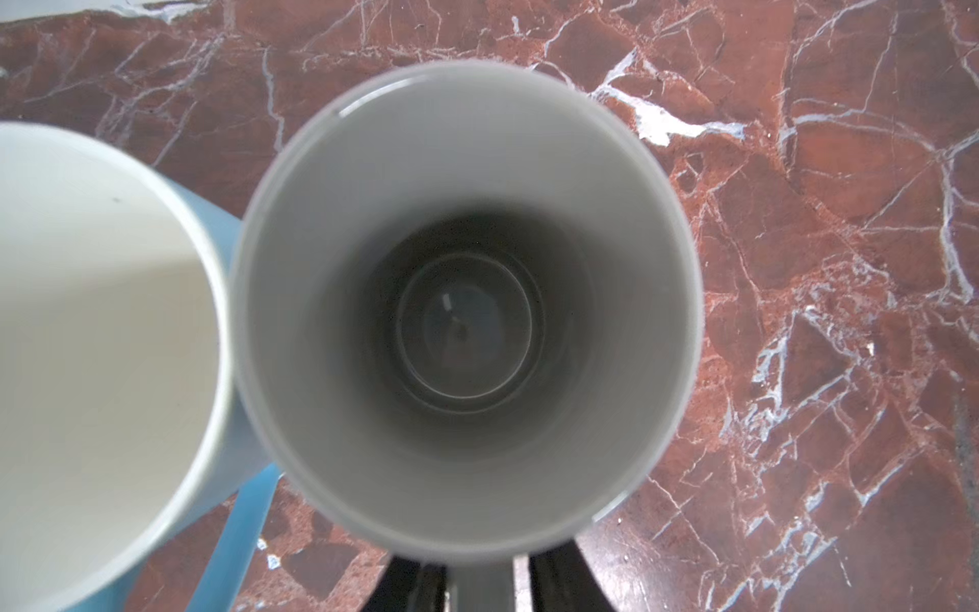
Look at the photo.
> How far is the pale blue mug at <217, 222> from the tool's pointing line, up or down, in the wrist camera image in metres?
up: 0.070 m
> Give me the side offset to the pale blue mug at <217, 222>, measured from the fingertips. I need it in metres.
left: 0.056 m
